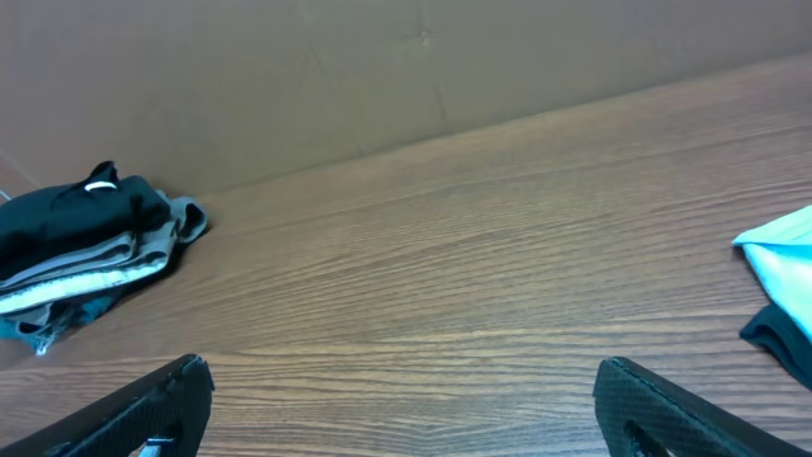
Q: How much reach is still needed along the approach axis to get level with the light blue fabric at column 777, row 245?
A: 17.4cm
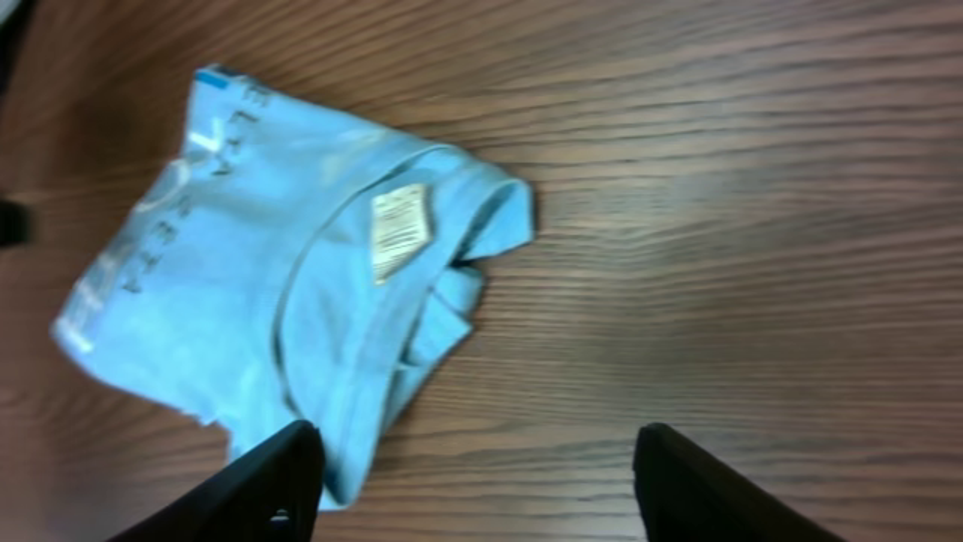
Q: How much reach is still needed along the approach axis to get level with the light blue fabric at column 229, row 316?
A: 13.2cm
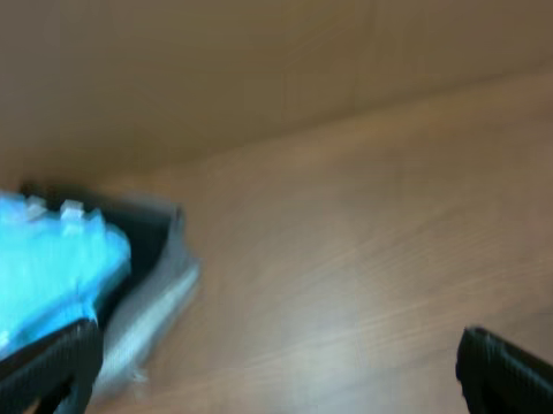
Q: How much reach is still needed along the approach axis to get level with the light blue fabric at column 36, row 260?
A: 27.0cm
